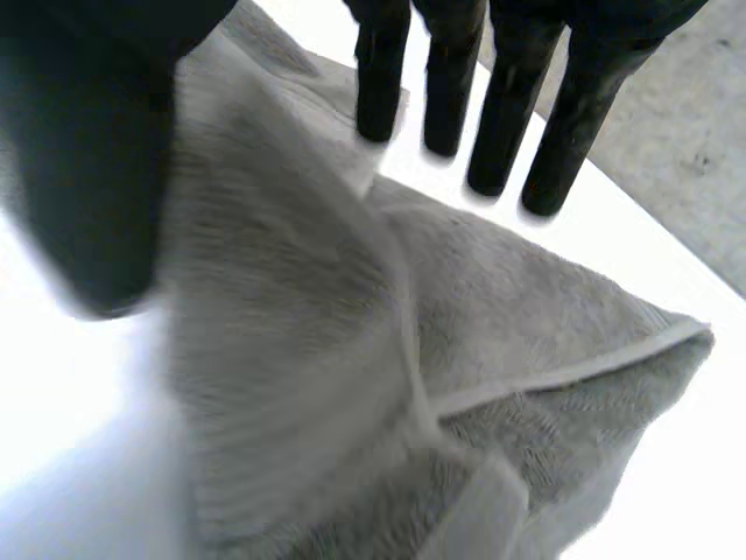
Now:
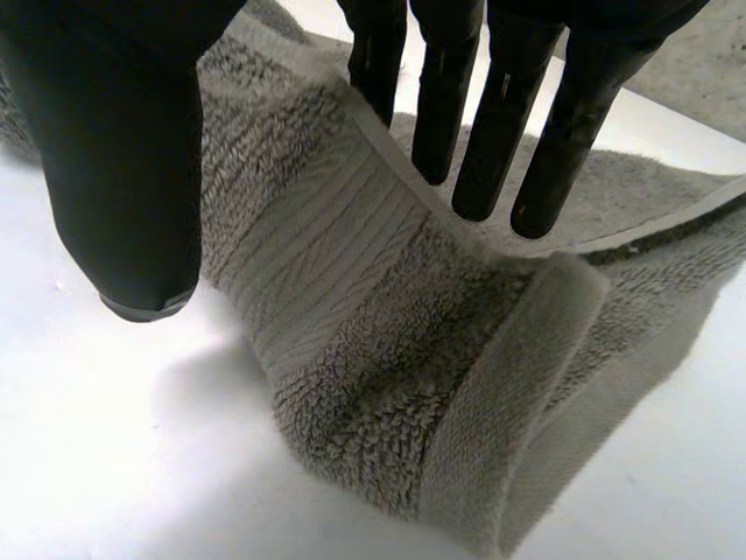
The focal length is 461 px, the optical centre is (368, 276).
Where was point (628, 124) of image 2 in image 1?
[594, 210]
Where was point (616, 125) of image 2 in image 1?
[583, 210]
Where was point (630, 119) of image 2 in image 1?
[595, 204]
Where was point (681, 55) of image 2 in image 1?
[651, 151]
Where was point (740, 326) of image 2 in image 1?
[657, 466]
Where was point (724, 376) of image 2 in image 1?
[636, 525]
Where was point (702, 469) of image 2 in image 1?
out of view
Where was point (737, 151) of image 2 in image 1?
[679, 255]
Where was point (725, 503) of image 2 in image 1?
out of view
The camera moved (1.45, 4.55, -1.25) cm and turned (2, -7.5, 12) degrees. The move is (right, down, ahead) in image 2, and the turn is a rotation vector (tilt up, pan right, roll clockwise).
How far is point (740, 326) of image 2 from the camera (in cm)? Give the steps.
Same point in image 1: (657, 466)
Lens distortion: small
Corrected for the turn = (657, 466) rotated by (-2, 7.5, -12) degrees = (795, 427)
Shift in y = 427 - 326 = 101 px
Pixels from centre = 427 - 276 = 151 px
Depth = (focal length * move down - pixels from centre * move ahead) / shift = (461 * 4.55 - 151 * (-1.25)) / 101 = (2097.55 - (-188.75)) / 101 = 2286.3 / 101 = 22.6 cm
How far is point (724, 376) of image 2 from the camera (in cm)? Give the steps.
Same point in image 1: (636, 525)
Lens distortion: small
Corrected for the turn = (636, 525) rotated by (-2, 7.5, -12) degrees = (786, 497)
Shift in y = 497 - 376 = 121 px
Pixels from centre = 497 - 276 = 221 px
Depth = (focal length * move down - pixels from centre * move ahead) / shift = (461 * 4.55 - 221 * (-1.25)) / 121 = (2097.55 - (-276.25)) / 121 = 2373.8 / 121 = 19.6 cm
